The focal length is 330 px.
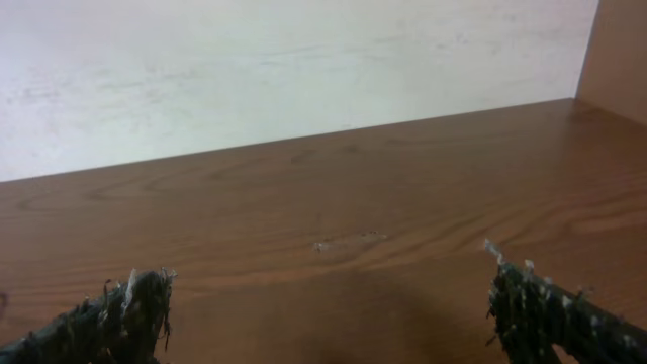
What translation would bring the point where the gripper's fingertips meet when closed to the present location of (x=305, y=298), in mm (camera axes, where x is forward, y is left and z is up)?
(208, 13, -75)

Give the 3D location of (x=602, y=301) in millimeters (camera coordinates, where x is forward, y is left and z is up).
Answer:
(267, -231, -100)

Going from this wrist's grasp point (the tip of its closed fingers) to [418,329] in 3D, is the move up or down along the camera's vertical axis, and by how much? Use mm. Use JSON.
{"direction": "down", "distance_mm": 86}

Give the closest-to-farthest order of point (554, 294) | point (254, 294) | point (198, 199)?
point (554, 294)
point (254, 294)
point (198, 199)

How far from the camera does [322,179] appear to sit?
0.484 meters

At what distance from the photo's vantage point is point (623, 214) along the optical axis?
0.351 m

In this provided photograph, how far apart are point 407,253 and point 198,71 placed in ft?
1.456

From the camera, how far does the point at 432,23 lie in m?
0.549

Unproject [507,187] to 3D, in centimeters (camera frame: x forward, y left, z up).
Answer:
(41.6, -23.9, -1.0)

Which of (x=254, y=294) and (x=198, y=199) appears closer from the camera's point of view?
(x=254, y=294)

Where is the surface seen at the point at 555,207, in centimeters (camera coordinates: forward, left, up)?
(37.3, -27.0, -3.2)

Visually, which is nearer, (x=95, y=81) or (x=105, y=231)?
(x=105, y=231)

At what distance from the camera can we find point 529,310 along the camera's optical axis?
77mm

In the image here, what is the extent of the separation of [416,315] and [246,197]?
281mm

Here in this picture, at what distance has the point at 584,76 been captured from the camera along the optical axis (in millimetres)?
613

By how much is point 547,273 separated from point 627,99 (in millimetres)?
448

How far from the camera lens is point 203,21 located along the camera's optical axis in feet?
1.684

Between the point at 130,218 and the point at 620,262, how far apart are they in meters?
0.559

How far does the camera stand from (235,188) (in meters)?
0.489

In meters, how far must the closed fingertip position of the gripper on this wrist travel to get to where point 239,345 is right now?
0.214

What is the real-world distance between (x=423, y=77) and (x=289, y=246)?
0.409 m

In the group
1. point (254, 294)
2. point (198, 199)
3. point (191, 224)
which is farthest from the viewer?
point (198, 199)

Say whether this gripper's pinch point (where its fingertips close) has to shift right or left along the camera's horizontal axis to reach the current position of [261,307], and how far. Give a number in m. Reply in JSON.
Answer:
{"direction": "left", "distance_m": 0.054}

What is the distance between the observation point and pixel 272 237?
38.5 cm

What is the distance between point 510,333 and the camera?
8.5 cm

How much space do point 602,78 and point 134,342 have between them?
773 millimetres
